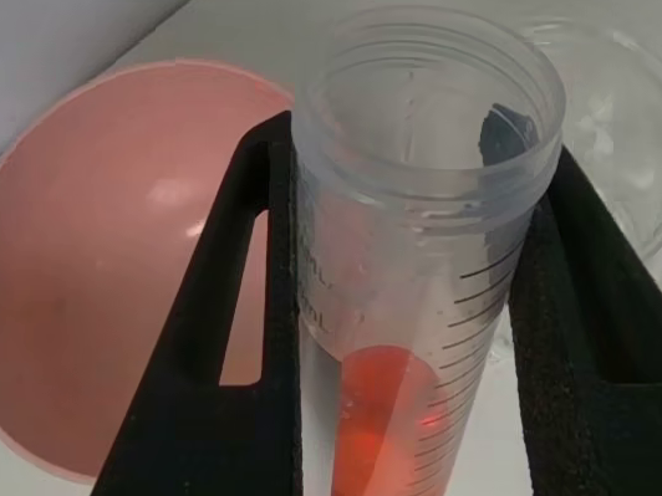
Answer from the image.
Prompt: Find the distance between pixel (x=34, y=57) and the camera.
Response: ~36.0 centimeters

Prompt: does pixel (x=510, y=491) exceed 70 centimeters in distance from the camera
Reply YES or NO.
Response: NO

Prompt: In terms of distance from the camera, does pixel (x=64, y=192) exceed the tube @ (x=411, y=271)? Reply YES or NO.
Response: YES

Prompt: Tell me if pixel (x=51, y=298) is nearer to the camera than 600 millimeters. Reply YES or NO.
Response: YES

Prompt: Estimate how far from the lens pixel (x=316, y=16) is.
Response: ~37.4 centimeters

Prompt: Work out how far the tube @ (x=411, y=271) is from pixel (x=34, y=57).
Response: ~31.0 centimeters

